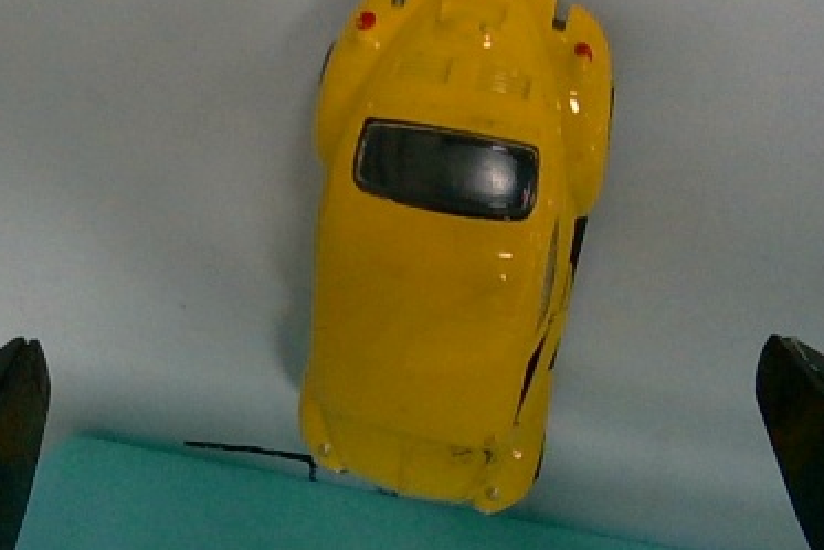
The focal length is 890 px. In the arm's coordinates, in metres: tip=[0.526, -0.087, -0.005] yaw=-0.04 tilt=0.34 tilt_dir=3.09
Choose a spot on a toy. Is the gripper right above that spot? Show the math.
Toy: pixel (462, 237)
Spot straight below the gripper: (446, 199)
Gap right in the image ≈ 0.003 m
Gap up in the image ≈ -0.005 m
Image right, in the arm's axes = (cos(yaw), sin(yaw)) = (cos(-0.04), sin(-0.04)) = (0.999, -0.040)
Image up, in the arm's axes = (-sin(yaw), cos(yaw)) = (0.040, 0.999)
Move = gap right × image right + gap up × image up = 0.003 × (0.999, -0.040) + (-0.005) × (0.040, 0.999) = (0.003, -0.005) m
Goal = tip + move = (0.526, -0.087) + (0.003, -0.005) = (0.529, -0.092) m
Length of the move = √(0.003² + (-0.005)²) = 0.006 m
Lined up (within 0.02 m)? 0.006 < 0.02, so yes
